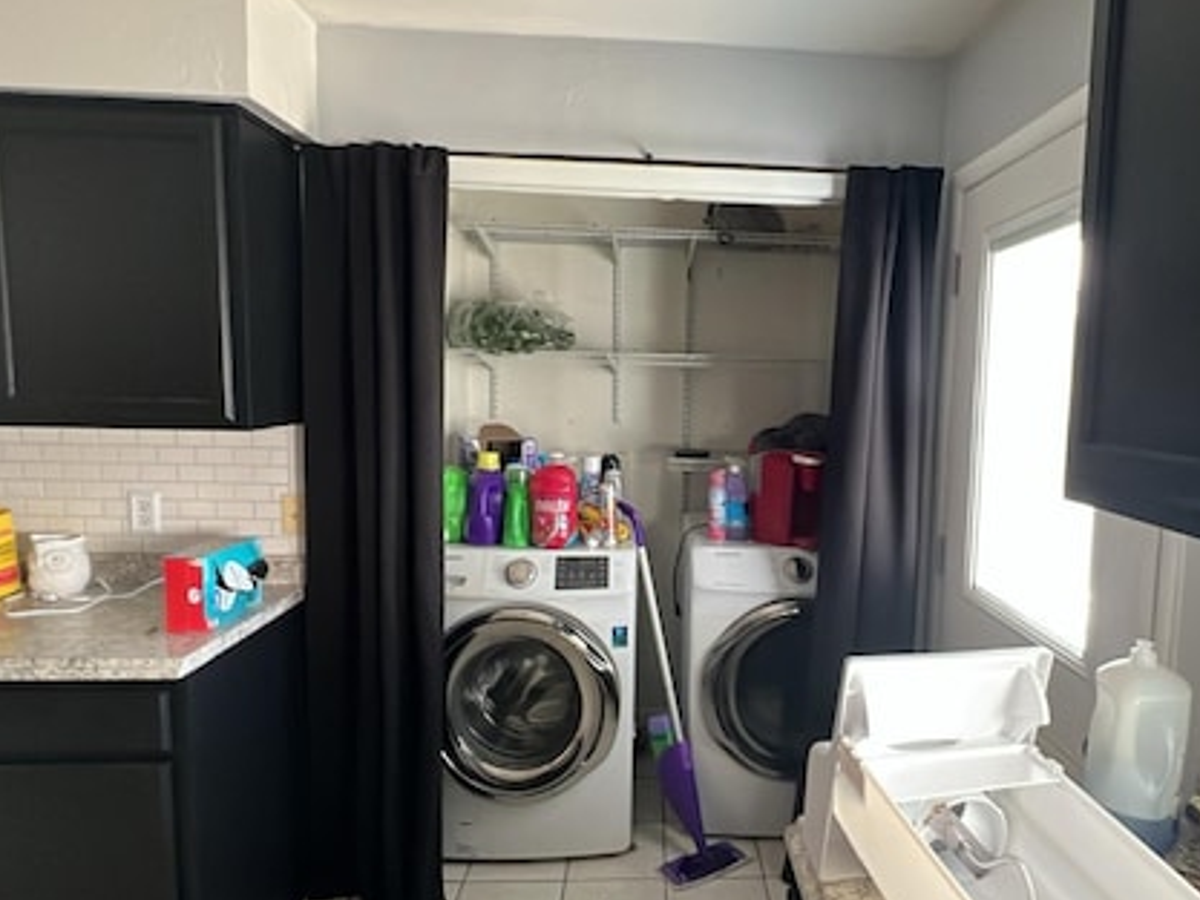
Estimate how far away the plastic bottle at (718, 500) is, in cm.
249.8
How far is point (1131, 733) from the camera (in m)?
1.06
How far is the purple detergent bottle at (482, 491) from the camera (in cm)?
237.1
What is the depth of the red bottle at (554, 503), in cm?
235.3
